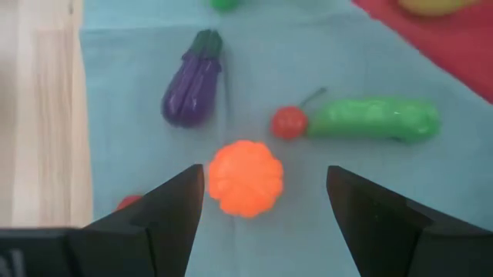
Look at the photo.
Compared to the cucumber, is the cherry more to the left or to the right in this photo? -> left
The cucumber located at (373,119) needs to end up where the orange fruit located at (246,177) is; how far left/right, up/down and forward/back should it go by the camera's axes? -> left: 8.4 cm, down: 3.6 cm and back: 1.0 cm
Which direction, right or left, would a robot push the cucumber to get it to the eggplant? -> left
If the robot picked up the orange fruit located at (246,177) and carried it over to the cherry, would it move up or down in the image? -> up
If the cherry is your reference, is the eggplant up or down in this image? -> up
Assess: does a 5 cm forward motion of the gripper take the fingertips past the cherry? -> no
